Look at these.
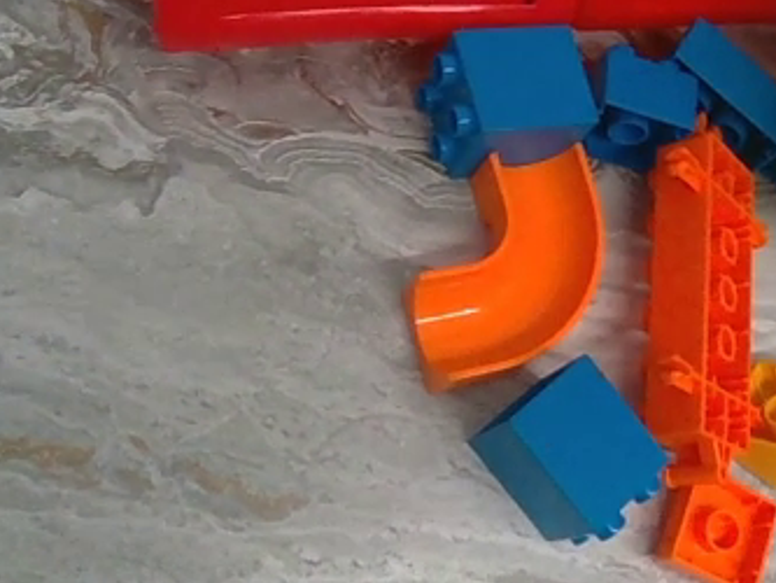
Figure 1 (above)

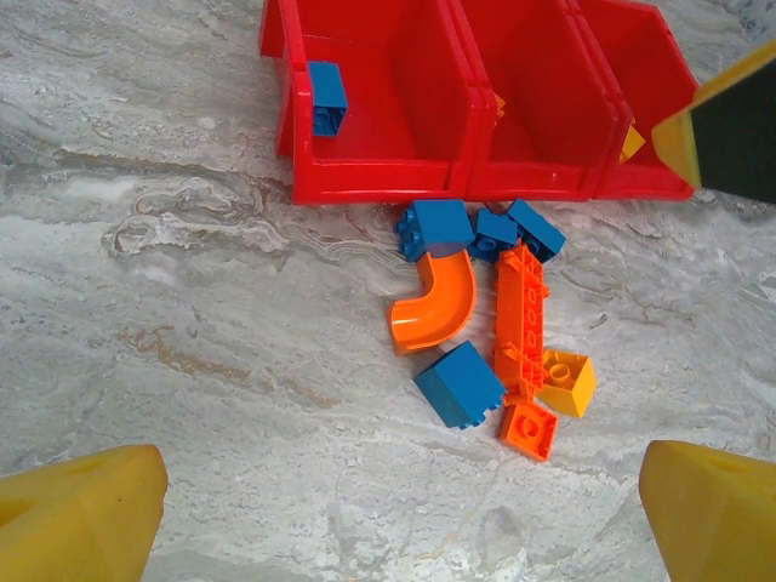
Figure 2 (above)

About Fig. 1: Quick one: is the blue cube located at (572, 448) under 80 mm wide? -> yes
